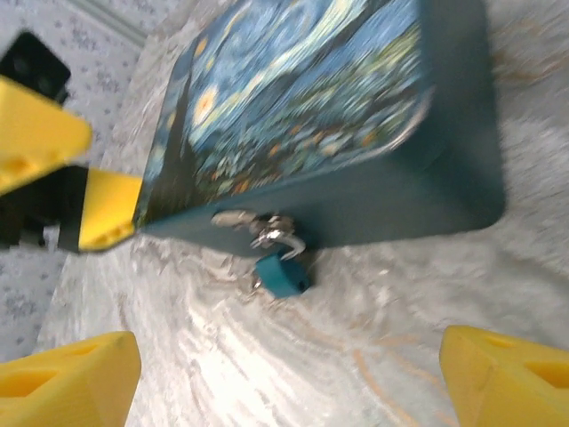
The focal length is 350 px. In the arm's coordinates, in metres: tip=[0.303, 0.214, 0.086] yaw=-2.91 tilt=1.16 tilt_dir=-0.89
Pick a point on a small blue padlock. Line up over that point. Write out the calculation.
Small blue padlock: pixel (283, 271)
Where the gripper would land: (415, 365)
Gap right in the image ≈ -0.049 m
Gap up in the image ≈ 0.046 m
Image right, in the arm's axes = (cos(yaw), sin(yaw)) = (cos(-2.91), sin(-2.91)) = (-0.973, -0.230)
Image up, in the arm's axes = (-sin(yaw), cos(yaw)) = (0.230, -0.973)
Move = gap right · image right + gap up · image up = -0.049 · (-0.973, -0.230) + 0.046 · (0.230, -0.973) = (0.058, -0.033) m
Target = tip + move = (0.303, 0.214) + (0.058, -0.033) = (0.361, 0.181) m
Distance to move = √(0.058² + (-0.033)²) = 0.067 m
Already lined up (within 0.02 m)? 0.067 ≥ 0.02, so no
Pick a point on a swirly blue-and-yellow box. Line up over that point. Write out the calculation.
Swirly blue-and-yellow box: pixel (293, 98)
Where the gripper would land: (415, 365)
Gap right in the image ≈ 0.013 m (measured in the arm's xy plane; from this camera angle, the point appears left of the landing spot)
Gap up in the image ≈ 0.078 m
Image right, in the arm's axes = (cos(yaw), sin(yaw)) = (cos(-2.91), sin(-2.91)) = (-0.973, -0.230)
Image up, in the arm's axes = (-sin(yaw), cos(yaw)) = (0.230, -0.973)
Move = gap right · image right + gap up · image up = 0.013 · (-0.973, -0.230) + 0.078 · (0.230, -0.973) = (0.005, -0.079) m
Target = tip + move = (0.303, 0.214) + (0.005, -0.079) = (0.308, 0.135) m
Distance to move = √(0.005² + (-0.079)²) = 0.079 m
Already lined up (within 0.02 m)? 0.079 ≥ 0.02, so no
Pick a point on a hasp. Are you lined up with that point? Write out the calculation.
Hasp: pixel (267, 227)
Where the gripper would land: (415, 365)
Gap right in the image ≈ -0.028 m
Gap up in the image ≈ 0.053 m
Image right, in the arm's axes = (cos(yaw), sin(yaw)) = (cos(-2.91), sin(-2.91)) = (-0.973, -0.230)
Image up, in the arm's axes = (-sin(yaw), cos(yaw)) = (0.230, -0.973)
Move = gap right · image right + gap up · image up = -0.028 · (-0.973, -0.230) + 0.053 · (0.230, -0.973) = (0.039, -0.045) m
Target = tip + move = (0.303, 0.214) + (0.039, -0.045) = (0.342, 0.169) m
Distance to move = √(0.039² + (-0.045)²) = 0.060 m
Lined up (within 0.02 m)? 0.060 ≥ 0.02, so no
